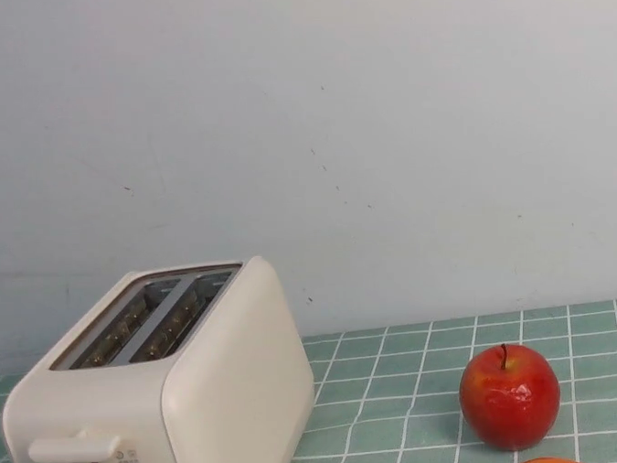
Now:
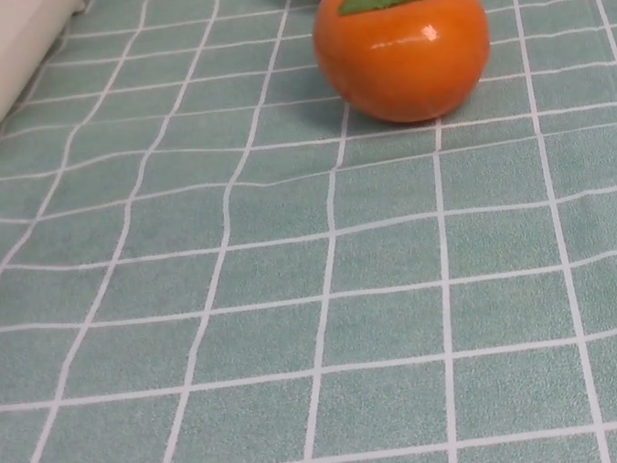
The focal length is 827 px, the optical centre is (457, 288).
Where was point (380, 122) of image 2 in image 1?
out of view
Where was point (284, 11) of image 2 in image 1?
[457, 446]
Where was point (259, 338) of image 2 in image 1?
out of view
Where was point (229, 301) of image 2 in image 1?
out of view
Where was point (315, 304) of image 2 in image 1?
out of view
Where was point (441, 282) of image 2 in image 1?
out of view
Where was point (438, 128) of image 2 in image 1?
out of view
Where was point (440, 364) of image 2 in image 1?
out of view
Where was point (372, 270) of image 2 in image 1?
out of view
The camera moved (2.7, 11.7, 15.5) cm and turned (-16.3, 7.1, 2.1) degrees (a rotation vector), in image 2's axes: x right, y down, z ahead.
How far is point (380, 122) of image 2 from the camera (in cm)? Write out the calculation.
In image 1: out of view, so can't triangulate
Depth ≈ 44.0 cm
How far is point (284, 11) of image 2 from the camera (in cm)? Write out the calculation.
In image 1: (457, 446)
Lens distortion: small
With the camera's turn undone = (457, 446) rotated by (16.3, -7.1, -2.1) degrees = (355, 210)
Parallax in y = 210 − 11 = 199 px
Pixels from centre = 210 − 288 = -78 px
Depth = (focal length × move down − pixels from centre × move ahead) / parallax = (827 × 11.7 − (-78) × 15.5) / 199 = (9675.9 − (-1209)) / 199 = 10884.9 / 199 = 54.7 cm
